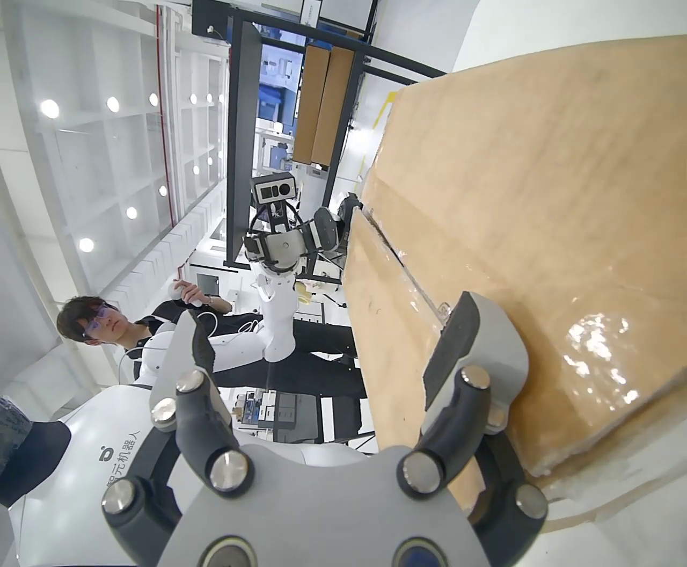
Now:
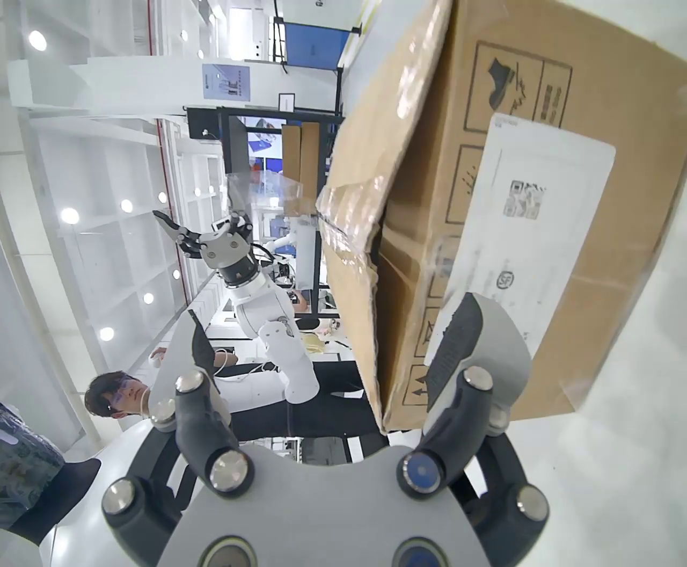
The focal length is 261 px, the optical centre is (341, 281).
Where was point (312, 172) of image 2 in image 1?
[334, 111]
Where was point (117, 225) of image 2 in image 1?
[101, 126]
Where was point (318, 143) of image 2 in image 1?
[348, 78]
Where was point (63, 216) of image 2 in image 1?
[43, 109]
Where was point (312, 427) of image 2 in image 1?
[290, 383]
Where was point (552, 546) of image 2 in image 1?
out of view
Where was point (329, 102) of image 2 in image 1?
[360, 19]
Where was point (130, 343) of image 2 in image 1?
[110, 257]
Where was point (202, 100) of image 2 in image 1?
out of view
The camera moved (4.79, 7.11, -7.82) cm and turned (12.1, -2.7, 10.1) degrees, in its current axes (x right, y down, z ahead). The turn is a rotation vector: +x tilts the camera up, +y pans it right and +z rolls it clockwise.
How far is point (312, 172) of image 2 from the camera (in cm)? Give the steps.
In image 1: (334, 111)
Lens distortion: too large to triangulate
Estimated depth: about 92.8 cm
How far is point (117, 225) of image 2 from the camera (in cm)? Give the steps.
In image 1: (101, 126)
Lens distortion: too large to triangulate
Estimated depth: about 428.8 cm
